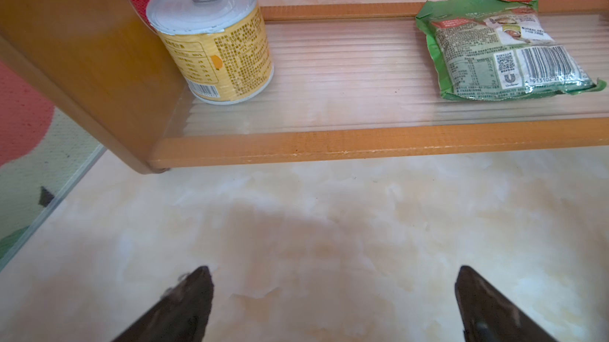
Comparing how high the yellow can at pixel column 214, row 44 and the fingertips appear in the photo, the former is higher.
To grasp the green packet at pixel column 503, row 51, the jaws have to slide right.
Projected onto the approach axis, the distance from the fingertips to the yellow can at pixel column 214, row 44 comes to 0.113m.
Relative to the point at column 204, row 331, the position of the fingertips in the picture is higher.
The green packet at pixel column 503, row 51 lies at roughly 0.201m from the camera.
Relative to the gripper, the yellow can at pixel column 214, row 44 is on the left.
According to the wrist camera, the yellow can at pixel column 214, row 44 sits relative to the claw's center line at 0.065m up.
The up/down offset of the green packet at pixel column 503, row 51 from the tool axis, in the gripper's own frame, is 0.056m up.
